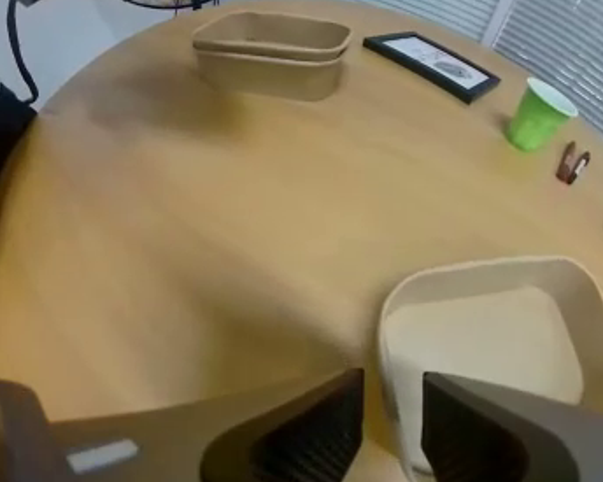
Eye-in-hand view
A straight line from the surface at x=363, y=113 to the surface at x=432, y=90 would be 13.6 centimetres long.
The camera's distance to the surface at x=467, y=104 is greater than its distance to the surface at x=230, y=228 by 10.2 centimetres.
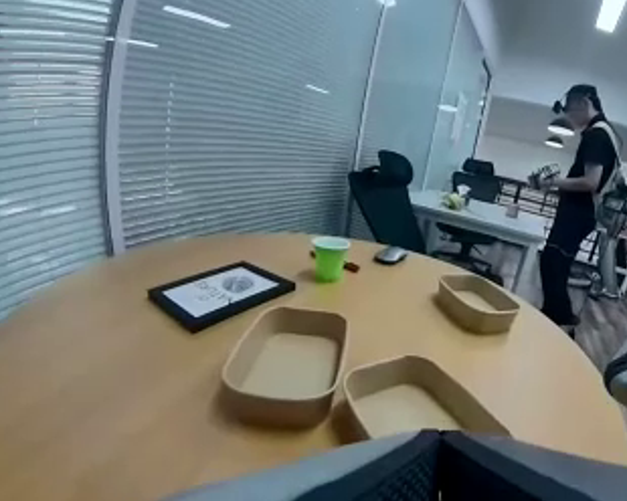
A straight line from the surface at x=478, y=27 to the surface at x=316, y=178 would be 264.8 centimetres long.
The camera's distance to the surface at x=425, y=65 is greater than its distance to the surface at x=316, y=178 by 49.1 centimetres.
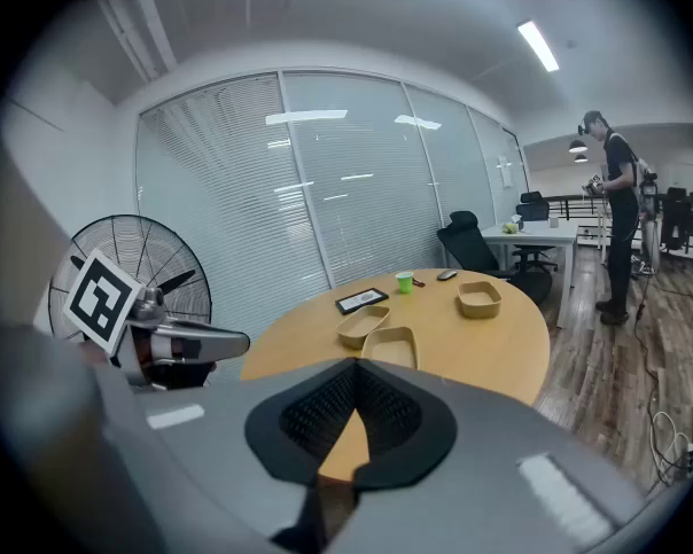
A straight line from the surface at x=367, y=158 to the surface at x=342, y=215 would be 48.6 centimetres long.
The camera's distance to the surface at x=342, y=215 is greater than its distance to the surface at x=392, y=352 by 73.8 centimetres.
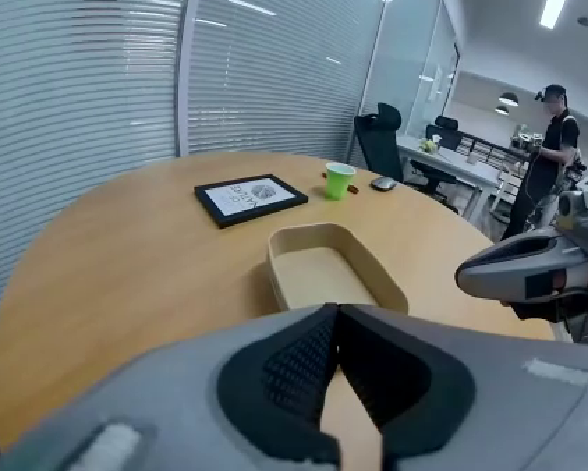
A straight line from the surface at x=484, y=195 to the surface at x=250, y=236 would be 156.7 centimetres long.
The camera's distance to the surface at x=315, y=184 is greater than its distance to the surface at x=316, y=310 by 46.0 centimetres.
